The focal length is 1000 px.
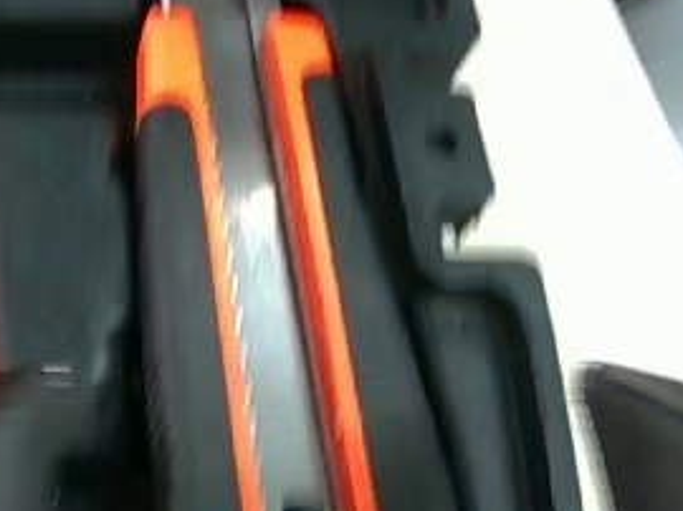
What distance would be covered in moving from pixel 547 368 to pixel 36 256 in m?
0.068

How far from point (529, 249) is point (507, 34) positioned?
0.151 feet

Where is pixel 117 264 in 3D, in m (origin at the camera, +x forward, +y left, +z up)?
(0.131, 0.030, -0.001)

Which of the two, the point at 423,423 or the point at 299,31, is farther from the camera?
the point at 299,31

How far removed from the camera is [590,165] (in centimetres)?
18.0

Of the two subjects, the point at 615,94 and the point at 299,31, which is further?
the point at 615,94

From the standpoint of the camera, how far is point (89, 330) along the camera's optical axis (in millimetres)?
125

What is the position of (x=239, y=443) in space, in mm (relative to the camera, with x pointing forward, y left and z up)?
(118, 12, -23)

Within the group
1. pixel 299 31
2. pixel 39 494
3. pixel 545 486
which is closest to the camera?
pixel 39 494

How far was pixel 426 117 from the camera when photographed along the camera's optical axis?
0.477 ft

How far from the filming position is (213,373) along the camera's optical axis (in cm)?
12.2

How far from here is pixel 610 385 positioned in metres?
0.104

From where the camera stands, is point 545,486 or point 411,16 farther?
point 411,16

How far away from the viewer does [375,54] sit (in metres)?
0.150

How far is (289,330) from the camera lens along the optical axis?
13.1cm

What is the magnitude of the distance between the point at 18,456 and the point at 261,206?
0.205 ft

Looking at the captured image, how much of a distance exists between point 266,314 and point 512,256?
0.034 meters

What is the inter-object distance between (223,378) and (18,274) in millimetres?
31

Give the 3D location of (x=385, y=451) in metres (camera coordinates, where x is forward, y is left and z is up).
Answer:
(0.122, -0.005, -0.024)

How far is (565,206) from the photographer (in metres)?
0.175

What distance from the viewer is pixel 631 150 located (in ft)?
0.602

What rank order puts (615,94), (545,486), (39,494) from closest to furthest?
(39,494)
(545,486)
(615,94)

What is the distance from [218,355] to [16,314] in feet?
0.087
